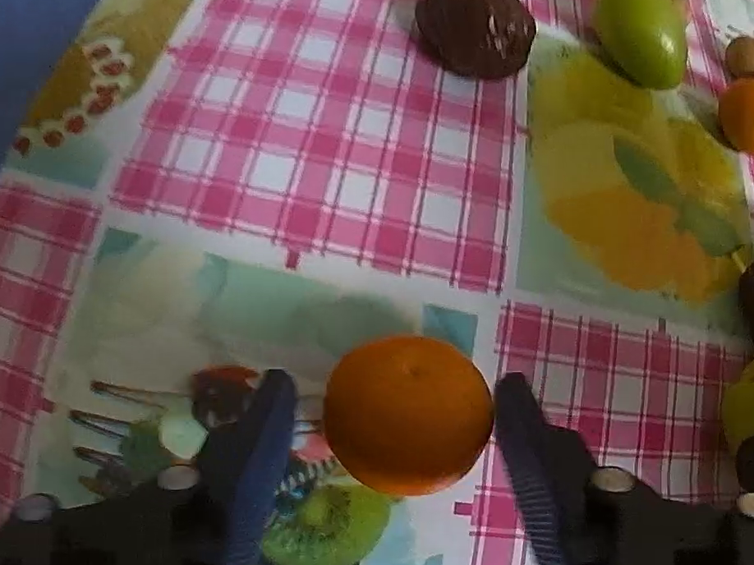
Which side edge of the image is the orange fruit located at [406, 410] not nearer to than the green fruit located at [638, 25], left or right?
Right.

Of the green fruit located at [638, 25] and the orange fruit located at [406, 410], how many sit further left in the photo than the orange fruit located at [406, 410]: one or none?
None.

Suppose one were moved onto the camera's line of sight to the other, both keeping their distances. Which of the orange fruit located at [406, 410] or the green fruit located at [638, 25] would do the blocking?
The orange fruit.

